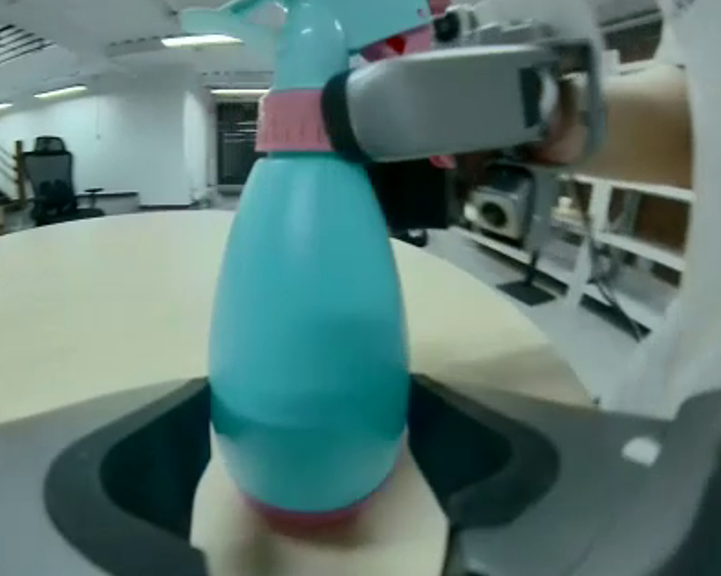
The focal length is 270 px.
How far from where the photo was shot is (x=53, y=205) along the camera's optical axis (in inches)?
54.26

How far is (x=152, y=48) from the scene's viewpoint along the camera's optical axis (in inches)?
91.36

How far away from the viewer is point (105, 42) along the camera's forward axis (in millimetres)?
1906

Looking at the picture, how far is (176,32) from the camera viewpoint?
7.336 feet

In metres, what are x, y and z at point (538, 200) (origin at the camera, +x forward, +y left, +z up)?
(0.153, -0.109, 0.049)

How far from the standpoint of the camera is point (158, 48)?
92.60 inches

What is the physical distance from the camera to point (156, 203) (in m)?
4.365

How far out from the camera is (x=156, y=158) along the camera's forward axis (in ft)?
13.036

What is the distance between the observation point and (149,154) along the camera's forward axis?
388.2 centimetres

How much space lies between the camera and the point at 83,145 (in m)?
3.234
